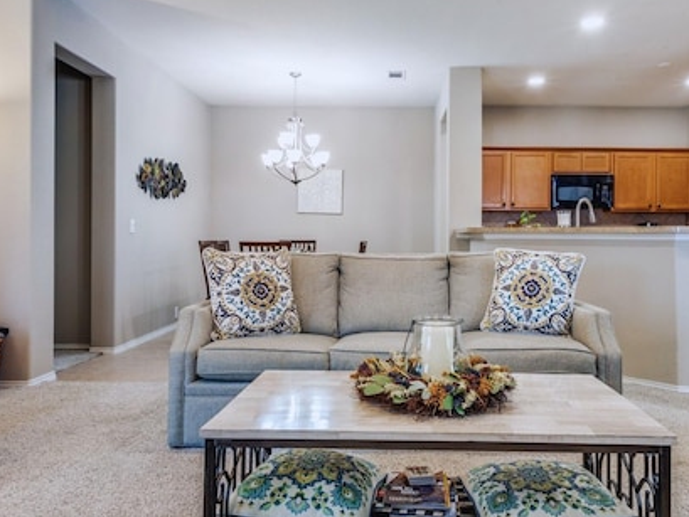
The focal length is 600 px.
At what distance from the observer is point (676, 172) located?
7348 millimetres

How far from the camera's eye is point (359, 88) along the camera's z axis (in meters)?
7.07

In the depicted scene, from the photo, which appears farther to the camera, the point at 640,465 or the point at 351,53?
the point at 351,53

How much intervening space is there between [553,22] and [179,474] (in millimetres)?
4176

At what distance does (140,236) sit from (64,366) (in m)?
1.51

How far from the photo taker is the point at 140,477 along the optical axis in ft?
8.54

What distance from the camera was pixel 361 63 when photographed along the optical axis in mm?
6019

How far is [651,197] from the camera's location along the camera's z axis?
24.2 ft

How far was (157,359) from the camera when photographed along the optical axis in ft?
17.2

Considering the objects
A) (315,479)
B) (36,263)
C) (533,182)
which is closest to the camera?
(315,479)

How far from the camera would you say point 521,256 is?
3275 millimetres

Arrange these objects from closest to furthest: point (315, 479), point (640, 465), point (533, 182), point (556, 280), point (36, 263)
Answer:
point (315, 479)
point (640, 465)
point (556, 280)
point (36, 263)
point (533, 182)

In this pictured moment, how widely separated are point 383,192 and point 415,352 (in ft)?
20.6

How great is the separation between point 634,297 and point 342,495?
316cm

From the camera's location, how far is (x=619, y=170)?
24.3ft

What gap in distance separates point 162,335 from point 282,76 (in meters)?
3.05

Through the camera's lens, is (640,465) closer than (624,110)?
Yes

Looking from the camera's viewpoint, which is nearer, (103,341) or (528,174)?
(103,341)

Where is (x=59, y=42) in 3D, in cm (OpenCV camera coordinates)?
(-206, -158, 457)

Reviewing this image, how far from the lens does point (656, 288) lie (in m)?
4.06

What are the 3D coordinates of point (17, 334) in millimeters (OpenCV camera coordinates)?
(-2160, 502, 4215)

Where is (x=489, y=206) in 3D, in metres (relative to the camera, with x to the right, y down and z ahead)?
(1.87, -0.67, 7.54)

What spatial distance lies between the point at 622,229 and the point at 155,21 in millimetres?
4019
